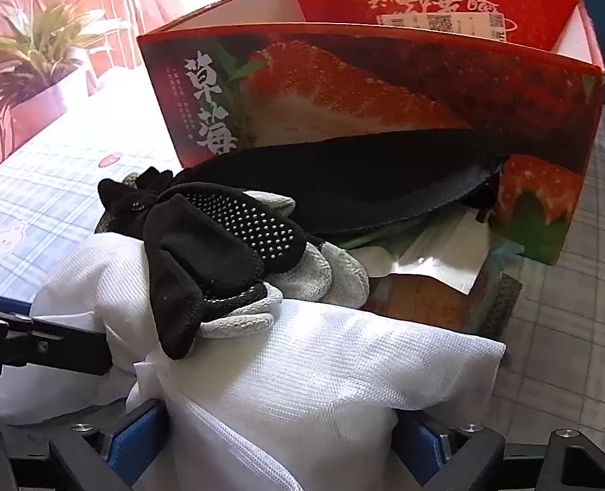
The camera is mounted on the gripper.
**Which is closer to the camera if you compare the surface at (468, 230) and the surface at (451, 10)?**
The surface at (468, 230)

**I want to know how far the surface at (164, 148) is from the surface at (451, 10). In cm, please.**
Approximately 31.1cm

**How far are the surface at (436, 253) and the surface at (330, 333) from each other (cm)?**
Approximately 6.3cm

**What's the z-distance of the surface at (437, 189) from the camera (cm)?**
Approximately 17.4cm

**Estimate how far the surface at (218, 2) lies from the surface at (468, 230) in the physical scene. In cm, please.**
Approximately 31.2cm

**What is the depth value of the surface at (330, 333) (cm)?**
Approximately 12.6cm

